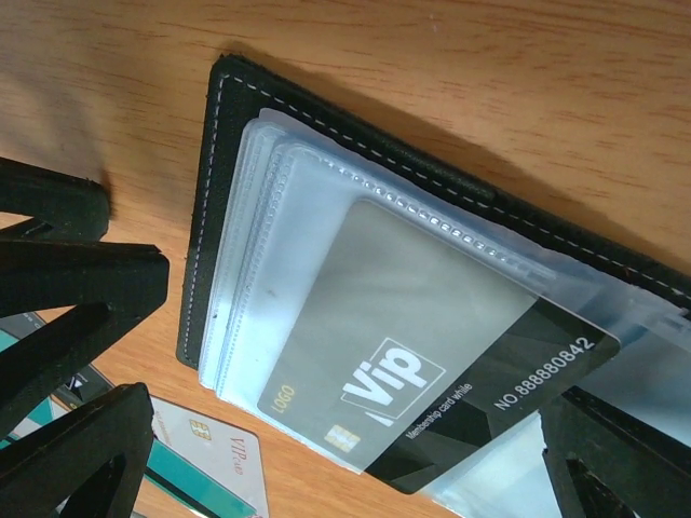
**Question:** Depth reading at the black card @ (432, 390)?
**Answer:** 9.5 centimeters

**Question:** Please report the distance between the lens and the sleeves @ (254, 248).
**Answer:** 9.2 centimeters

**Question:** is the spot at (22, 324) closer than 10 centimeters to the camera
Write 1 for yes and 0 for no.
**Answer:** 0

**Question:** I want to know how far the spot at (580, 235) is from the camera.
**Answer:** 7.6 centimeters

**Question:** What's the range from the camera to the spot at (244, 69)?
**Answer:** 7.9 centimeters

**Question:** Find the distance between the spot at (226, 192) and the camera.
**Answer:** 9.5 centimeters

